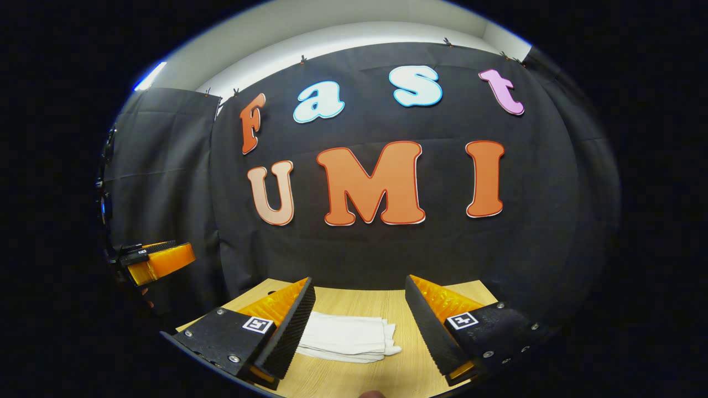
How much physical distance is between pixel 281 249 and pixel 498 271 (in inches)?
36.65

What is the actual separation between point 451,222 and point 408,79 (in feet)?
1.889

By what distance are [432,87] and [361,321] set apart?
887 mm

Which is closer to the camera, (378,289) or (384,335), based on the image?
(384,335)

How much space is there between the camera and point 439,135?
1.550 ft

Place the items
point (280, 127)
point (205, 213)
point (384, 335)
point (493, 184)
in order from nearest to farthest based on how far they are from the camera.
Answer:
point (384, 335), point (493, 184), point (280, 127), point (205, 213)

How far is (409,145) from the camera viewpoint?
0.497m

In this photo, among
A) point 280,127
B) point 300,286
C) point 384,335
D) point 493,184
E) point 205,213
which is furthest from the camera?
point 205,213

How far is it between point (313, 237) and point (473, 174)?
616 mm

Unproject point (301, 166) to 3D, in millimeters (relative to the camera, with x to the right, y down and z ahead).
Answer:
(-188, -146, 589)

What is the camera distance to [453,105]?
0.435 m

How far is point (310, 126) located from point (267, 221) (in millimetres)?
466

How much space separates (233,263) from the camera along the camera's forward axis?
30.17 inches

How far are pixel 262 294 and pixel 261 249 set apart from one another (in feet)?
0.816

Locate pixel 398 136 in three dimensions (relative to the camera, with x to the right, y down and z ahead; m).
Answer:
(0.134, -0.234, 0.501)

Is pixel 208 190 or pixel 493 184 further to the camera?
pixel 208 190

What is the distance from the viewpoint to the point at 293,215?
64.1cm

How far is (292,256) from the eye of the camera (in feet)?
2.248

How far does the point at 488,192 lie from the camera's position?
1.527ft

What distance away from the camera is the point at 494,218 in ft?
1.554

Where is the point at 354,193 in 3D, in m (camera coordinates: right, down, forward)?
(-0.001, -0.037, 0.565)

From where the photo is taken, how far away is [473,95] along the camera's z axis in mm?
401

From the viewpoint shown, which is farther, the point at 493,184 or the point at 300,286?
the point at 493,184
